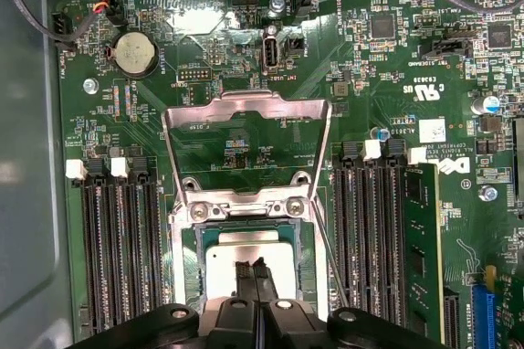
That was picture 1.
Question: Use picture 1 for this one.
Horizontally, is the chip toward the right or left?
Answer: right

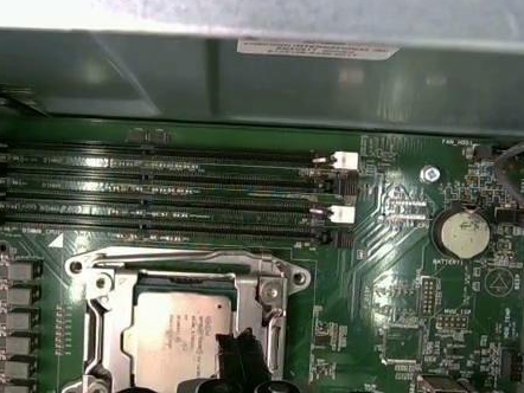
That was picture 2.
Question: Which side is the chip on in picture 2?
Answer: left

